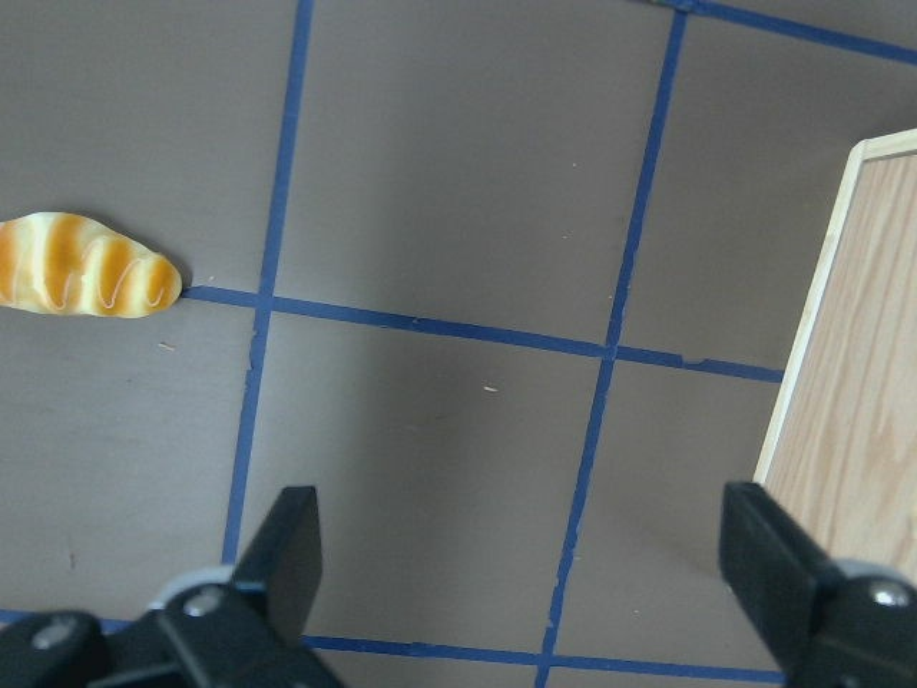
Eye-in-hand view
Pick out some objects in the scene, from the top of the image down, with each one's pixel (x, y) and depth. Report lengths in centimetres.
1. toy bread: [52, 263]; 39.2 cm
2. wooden tray: [838, 453]; 41.5 cm

